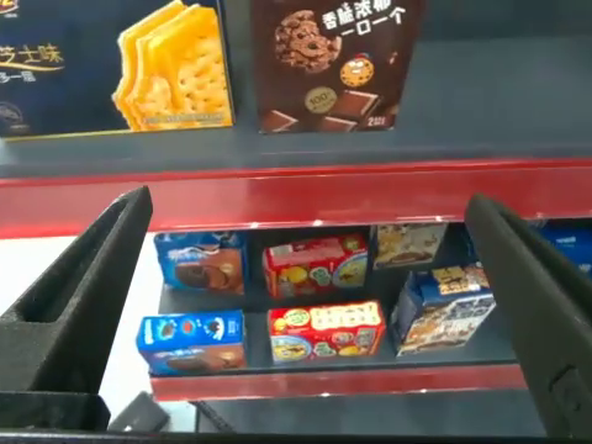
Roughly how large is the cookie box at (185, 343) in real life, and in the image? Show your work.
True size ≈ 12.9 cm
Endpoints: (138, 347), (243, 340)
Size in the image = √((243 − 138)² + (347 − 340)²) = 105 px
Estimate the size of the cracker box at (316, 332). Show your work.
True size ≈ 14.6 cm
Endpoints: (270, 336), (384, 327)
Size in the image = √((384 − 270)² + (336 − 327)²) = 114 px
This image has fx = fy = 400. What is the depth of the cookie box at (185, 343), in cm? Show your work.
Distance = focal length × true size / size in the image = 400 × 12.9 / 105 = 49.1 cm
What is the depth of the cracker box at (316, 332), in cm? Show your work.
Distance = focal length × true size / size in the image = 400 × 14.6 / 114 = 51.2 cm
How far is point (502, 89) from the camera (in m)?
0.289
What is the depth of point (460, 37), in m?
0.335
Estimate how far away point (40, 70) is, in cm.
23.5
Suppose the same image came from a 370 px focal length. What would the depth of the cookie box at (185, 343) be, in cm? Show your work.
Distance = focal length × true size / size in the image = 370 × 12.9 / 105 = 45.5 cm
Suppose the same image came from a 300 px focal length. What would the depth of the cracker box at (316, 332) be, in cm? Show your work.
Distance = focal length × true size / size in the image = 300 × 14.6 / 114 = 38.4 cm
